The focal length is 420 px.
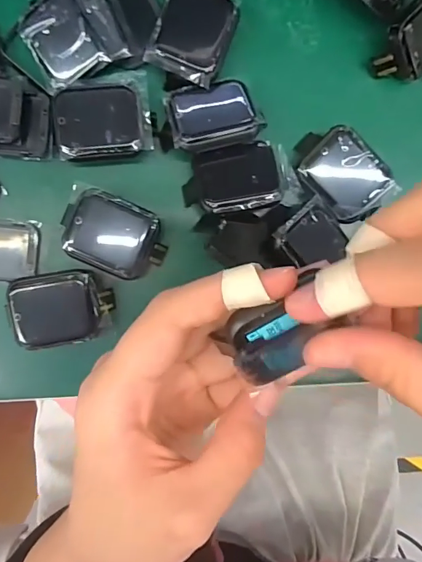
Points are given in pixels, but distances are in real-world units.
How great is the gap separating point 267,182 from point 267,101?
0.05 metres

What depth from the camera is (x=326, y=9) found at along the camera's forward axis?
8.80 inches

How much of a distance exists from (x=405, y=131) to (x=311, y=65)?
0.209 feet

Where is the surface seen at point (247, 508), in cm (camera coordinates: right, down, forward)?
(2.9, 17.9, 33.1)

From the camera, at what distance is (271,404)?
16.1 cm

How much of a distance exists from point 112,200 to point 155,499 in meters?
0.13

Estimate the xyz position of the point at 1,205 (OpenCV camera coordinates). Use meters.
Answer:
(-0.108, -0.039, 0.218)

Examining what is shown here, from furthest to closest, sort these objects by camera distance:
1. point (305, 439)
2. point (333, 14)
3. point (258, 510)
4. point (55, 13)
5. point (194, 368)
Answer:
1. point (305, 439)
2. point (258, 510)
3. point (333, 14)
4. point (55, 13)
5. point (194, 368)

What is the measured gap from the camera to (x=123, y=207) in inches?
8.16

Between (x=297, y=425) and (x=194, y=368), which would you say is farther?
(x=297, y=425)

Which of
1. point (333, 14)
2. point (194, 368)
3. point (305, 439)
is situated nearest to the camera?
point (194, 368)

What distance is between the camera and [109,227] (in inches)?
8.12

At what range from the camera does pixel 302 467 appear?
37.0 centimetres

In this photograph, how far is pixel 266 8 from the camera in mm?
223

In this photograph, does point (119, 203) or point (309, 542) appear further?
point (309, 542)

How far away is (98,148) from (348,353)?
14.9 cm

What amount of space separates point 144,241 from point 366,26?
0.16 metres

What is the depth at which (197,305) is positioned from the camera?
13.7 centimetres

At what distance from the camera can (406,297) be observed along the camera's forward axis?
0.11 m

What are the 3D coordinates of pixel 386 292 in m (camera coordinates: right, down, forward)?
(0.045, 0.003, 0.109)

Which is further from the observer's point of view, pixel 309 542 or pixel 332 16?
pixel 309 542

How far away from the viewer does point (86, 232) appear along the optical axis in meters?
0.20

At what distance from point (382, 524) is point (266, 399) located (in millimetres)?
321
